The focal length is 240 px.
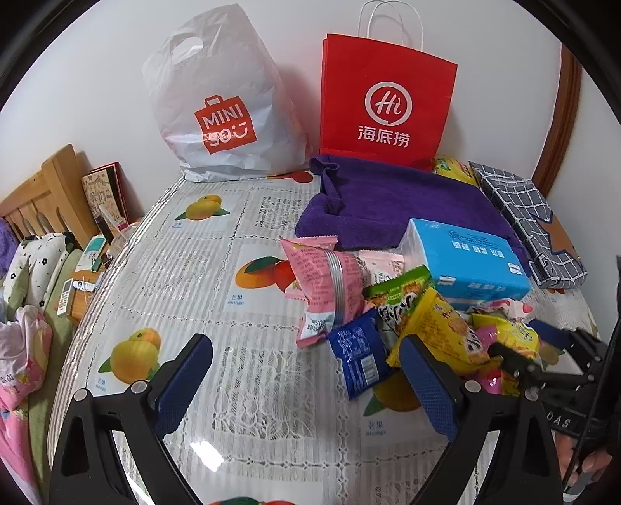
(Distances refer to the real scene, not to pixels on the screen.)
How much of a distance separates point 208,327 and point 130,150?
612 millimetres

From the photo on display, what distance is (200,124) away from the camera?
1.031 feet

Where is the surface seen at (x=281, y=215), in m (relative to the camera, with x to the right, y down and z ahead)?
(-0.035, -0.076, 0.328)

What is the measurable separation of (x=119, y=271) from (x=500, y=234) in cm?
58.0

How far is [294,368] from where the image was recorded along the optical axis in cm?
18.7

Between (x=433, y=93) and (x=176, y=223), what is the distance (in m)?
0.47

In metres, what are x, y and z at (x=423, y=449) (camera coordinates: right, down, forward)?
(0.093, 0.143, 0.133)

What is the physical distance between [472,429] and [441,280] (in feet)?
0.55

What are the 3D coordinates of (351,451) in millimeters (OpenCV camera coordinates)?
(33, 135, 137)

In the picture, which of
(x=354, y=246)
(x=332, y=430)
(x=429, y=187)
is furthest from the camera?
(x=429, y=187)

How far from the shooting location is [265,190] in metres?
0.37

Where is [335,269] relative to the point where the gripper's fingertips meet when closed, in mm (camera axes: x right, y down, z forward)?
(22, -35, 50)

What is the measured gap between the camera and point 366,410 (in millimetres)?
159

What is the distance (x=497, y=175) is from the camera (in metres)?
0.41

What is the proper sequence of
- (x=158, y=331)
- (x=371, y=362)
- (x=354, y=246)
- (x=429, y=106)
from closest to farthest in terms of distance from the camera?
(x=371, y=362) → (x=158, y=331) → (x=354, y=246) → (x=429, y=106)

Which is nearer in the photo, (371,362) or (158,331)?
(371,362)

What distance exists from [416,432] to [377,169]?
1.355 ft

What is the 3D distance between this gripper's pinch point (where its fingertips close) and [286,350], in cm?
7.7

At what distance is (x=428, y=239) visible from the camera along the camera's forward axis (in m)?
0.22

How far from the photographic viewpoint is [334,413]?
159 millimetres

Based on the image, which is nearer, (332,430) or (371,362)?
(332,430)

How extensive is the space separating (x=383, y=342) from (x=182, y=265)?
234 mm

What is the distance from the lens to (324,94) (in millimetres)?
319

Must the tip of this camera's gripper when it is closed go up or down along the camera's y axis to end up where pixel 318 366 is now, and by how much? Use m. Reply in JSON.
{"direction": "down", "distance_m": 0.046}

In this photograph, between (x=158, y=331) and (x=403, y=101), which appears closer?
(x=158, y=331)

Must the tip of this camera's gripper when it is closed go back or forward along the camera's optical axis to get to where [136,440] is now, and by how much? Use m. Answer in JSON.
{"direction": "back", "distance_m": 0.091}

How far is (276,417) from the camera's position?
0.509ft
